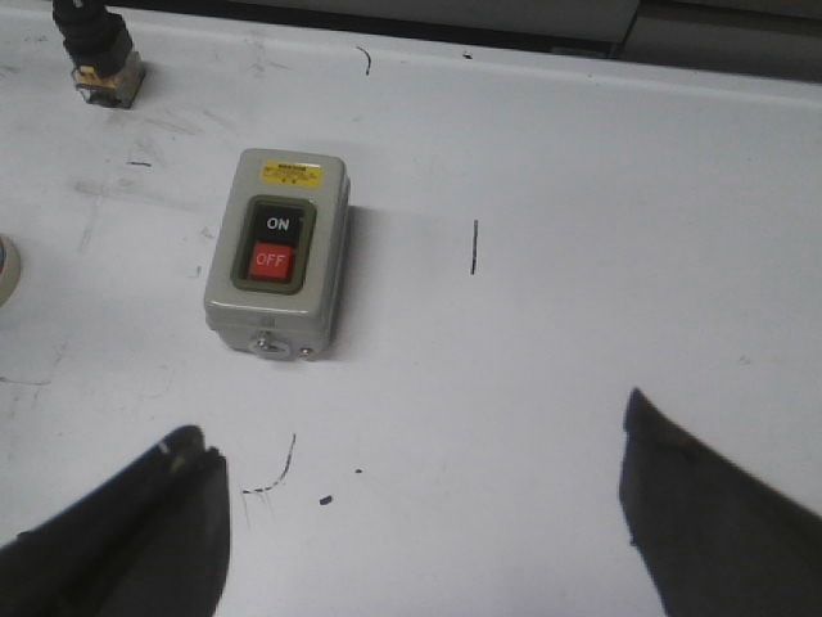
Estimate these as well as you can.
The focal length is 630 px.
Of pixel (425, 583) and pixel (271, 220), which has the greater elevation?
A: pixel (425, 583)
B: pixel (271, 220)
B
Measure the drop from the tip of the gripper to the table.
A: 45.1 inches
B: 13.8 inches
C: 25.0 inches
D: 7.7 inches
D
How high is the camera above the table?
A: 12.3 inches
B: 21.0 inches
A
